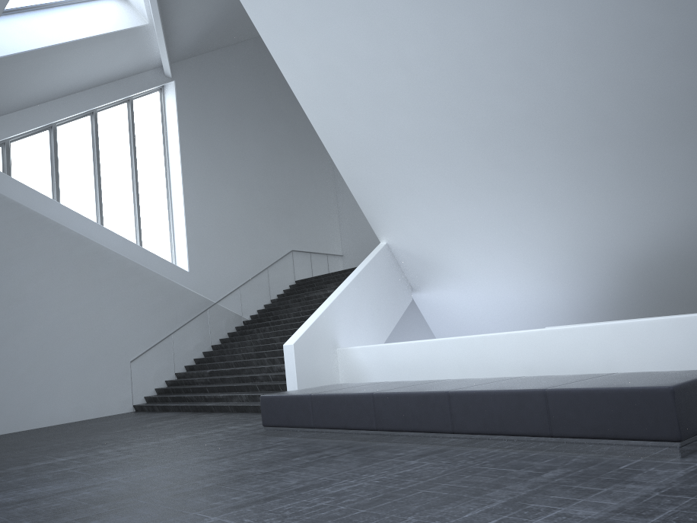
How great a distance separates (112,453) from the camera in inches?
367

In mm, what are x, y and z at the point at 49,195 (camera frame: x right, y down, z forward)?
(-7503, -1659, 16846)

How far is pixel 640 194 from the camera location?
37.2 ft

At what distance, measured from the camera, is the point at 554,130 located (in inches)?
441

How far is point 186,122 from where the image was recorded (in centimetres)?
2057

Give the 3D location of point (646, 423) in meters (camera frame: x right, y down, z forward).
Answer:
(2.44, 1.33, 5.55)

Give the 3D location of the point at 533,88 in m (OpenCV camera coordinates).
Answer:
(2.94, -2.74, 10.70)

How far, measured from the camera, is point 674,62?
8.98 m

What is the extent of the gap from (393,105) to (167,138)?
387 inches

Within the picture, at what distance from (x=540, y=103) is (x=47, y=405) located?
12.3 meters

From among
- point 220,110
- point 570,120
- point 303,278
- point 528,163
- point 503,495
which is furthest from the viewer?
point 303,278

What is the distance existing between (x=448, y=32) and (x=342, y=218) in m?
16.6

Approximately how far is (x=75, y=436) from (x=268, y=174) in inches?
522

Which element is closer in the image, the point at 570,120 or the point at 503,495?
the point at 503,495

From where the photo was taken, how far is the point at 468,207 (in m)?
14.5

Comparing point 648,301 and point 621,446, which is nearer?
point 621,446

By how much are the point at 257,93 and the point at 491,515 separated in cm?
2139

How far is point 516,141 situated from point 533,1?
299 centimetres

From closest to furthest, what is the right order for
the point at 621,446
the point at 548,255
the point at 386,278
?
the point at 621,446, the point at 548,255, the point at 386,278

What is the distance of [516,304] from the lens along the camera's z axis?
1680 centimetres

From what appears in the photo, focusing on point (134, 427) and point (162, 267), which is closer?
point (134, 427)

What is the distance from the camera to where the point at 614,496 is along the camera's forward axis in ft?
14.6

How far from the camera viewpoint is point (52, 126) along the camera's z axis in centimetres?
1711
